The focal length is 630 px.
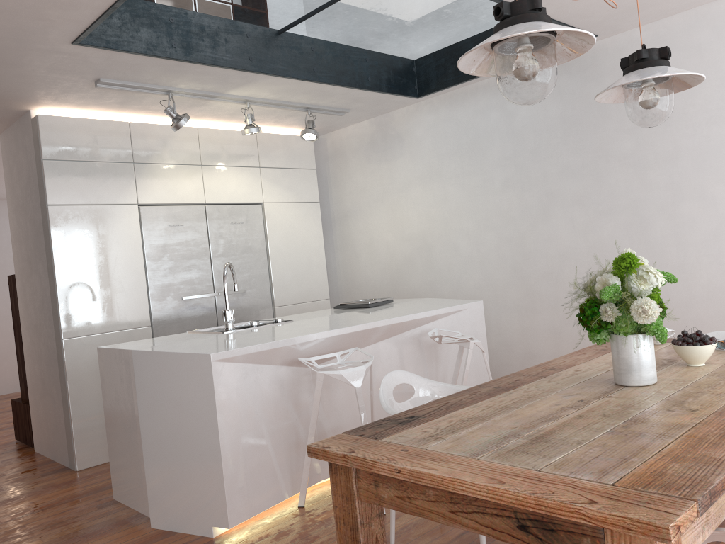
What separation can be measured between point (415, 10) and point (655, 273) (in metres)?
2.78

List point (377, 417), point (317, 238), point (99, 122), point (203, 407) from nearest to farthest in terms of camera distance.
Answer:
point (203, 407) < point (377, 417) < point (99, 122) < point (317, 238)

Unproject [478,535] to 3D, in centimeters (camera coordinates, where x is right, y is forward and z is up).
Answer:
(50, 271, -113)

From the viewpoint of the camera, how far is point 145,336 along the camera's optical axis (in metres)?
4.67

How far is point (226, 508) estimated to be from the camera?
2913mm

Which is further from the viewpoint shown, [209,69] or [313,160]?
[313,160]

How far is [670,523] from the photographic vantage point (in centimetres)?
105

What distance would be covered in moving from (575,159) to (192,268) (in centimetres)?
299

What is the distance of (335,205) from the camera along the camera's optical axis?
241 inches

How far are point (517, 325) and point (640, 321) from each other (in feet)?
9.42

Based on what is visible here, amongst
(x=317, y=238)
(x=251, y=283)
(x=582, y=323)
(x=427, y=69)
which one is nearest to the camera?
(x=582, y=323)

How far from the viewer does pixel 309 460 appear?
3.17 metres

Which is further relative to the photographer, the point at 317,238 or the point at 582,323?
the point at 317,238

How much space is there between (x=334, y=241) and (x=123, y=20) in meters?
3.13

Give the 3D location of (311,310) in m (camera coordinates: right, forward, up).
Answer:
(-0.46, 5.76, -0.35)

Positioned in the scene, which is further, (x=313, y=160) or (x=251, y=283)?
(x=313, y=160)

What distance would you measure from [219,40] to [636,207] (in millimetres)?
2821

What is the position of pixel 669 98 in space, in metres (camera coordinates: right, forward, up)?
(1.09, 2.24, 0.62)

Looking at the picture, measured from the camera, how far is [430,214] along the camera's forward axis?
5.28 metres

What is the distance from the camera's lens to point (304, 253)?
574 centimetres

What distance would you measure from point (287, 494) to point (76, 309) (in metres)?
2.14

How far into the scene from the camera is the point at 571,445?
1.50 m

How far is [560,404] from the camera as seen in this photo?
6.18 feet
